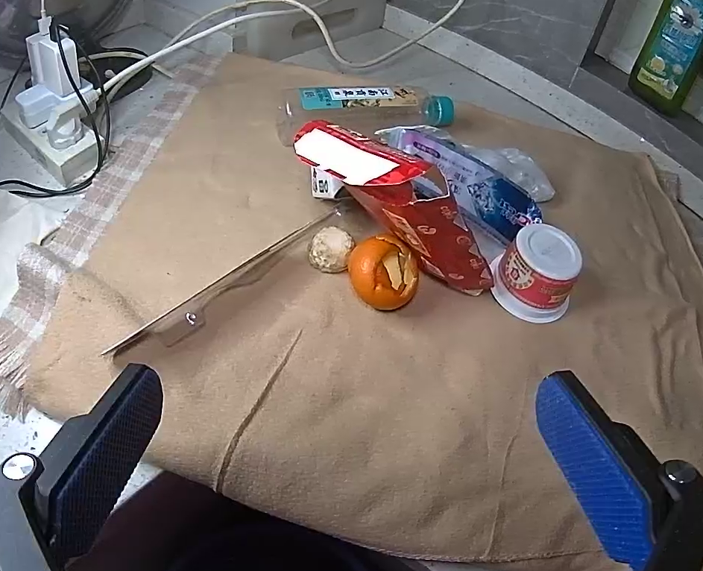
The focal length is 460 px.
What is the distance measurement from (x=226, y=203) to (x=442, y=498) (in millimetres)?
277

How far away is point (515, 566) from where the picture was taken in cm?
22.7

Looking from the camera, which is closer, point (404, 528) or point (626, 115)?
point (404, 528)

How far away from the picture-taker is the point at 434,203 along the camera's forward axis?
228 millimetres

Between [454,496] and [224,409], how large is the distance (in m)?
0.14

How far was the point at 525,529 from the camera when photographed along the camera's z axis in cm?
23.6

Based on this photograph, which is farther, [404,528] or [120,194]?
[120,194]

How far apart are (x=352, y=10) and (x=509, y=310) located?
0.51 m

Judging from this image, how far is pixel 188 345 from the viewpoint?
0.931ft

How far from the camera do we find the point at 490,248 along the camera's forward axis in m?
0.36

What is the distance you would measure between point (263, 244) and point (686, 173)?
0.56 metres

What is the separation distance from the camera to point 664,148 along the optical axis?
0.51 meters

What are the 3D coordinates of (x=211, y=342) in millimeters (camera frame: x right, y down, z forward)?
(-91, 38, 290)

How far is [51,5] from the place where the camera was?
0.41 metres

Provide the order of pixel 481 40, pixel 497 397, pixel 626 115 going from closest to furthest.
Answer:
pixel 497 397, pixel 626 115, pixel 481 40

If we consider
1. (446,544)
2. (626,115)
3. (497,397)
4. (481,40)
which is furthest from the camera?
(481,40)

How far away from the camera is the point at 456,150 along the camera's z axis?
0.36m

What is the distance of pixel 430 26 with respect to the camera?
0.62 meters

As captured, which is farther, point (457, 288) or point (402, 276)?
point (457, 288)

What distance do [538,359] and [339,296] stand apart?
0.15m

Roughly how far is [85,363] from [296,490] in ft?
0.49

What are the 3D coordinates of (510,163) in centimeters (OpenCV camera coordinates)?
(15.2, -11.4, 41.0)

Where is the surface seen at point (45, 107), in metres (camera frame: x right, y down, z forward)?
(-0.303, -0.168, 0.355)
